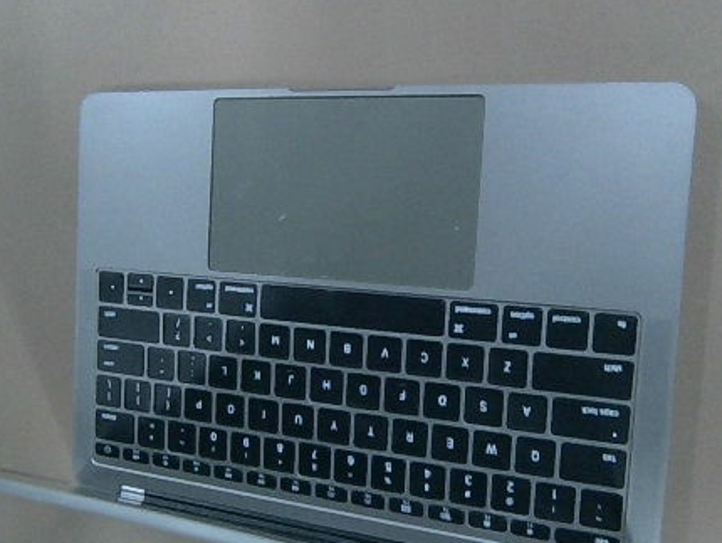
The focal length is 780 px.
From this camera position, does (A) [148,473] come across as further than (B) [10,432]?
No

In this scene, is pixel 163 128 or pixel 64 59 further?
pixel 64 59

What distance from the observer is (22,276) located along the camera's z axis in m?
0.45

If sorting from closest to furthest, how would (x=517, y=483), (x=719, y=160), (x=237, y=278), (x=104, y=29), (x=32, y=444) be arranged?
(x=719, y=160), (x=517, y=483), (x=237, y=278), (x=104, y=29), (x=32, y=444)

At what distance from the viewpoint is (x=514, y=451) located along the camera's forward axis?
13.23 inches

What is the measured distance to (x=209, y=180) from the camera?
1.283 ft

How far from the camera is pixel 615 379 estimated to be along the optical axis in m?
0.32

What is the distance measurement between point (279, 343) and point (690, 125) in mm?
206

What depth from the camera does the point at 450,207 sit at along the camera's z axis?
34.4 centimetres

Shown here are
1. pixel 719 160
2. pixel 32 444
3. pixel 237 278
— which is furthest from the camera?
pixel 32 444

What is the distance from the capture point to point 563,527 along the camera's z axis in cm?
33.0

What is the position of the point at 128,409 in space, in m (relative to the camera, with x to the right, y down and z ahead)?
(-0.124, 0.074, 0.414)

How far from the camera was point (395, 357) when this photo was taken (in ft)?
1.16

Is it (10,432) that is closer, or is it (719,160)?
(719,160)

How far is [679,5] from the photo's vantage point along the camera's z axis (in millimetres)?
315

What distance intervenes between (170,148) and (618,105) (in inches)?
8.59

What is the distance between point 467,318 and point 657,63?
13.1cm

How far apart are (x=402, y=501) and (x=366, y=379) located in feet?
0.19

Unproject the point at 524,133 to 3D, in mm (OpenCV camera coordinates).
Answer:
(70, -58, 332)

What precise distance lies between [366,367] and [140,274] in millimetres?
134

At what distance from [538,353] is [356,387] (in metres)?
0.09

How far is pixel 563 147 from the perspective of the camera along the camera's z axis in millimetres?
326

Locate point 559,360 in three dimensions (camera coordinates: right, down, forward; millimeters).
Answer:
(85, 38, 328)
